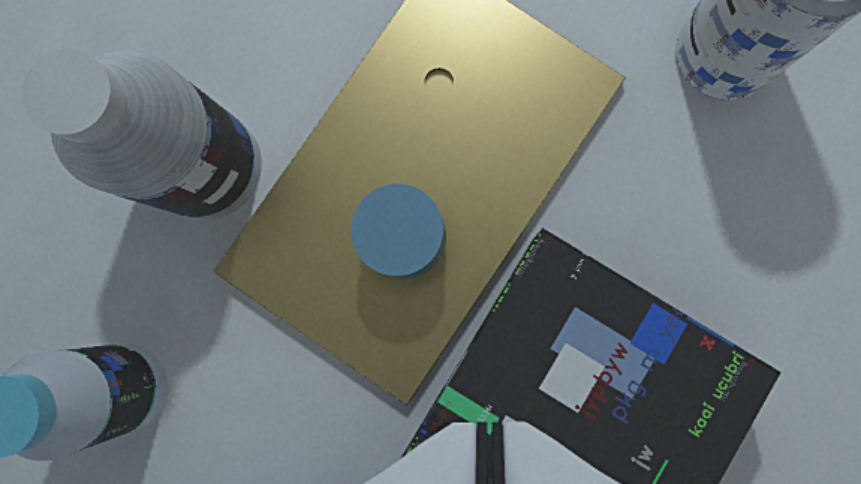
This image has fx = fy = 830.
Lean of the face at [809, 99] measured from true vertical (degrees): 90
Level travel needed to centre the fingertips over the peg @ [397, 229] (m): 0.068
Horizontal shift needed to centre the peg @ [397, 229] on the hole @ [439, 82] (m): 0.082
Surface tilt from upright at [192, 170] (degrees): 0
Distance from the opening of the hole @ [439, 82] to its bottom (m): 0.005
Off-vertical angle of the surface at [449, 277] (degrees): 90
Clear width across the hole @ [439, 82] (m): 0.015
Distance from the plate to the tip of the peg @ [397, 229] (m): 0.043
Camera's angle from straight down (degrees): 5
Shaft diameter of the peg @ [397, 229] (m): 0.042
